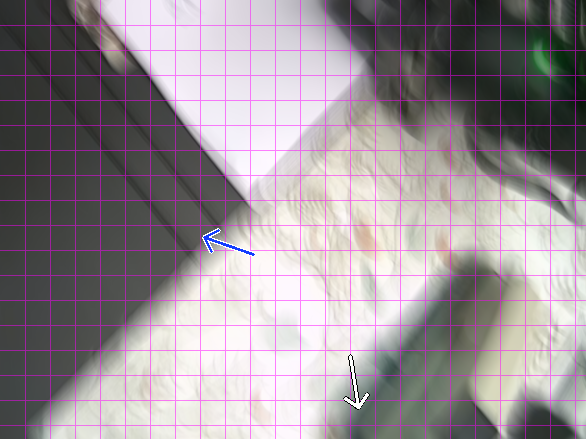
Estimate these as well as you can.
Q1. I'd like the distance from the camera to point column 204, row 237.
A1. 280 millimetres

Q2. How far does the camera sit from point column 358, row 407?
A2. 312 millimetres

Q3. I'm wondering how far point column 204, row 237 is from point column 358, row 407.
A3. 124 millimetres

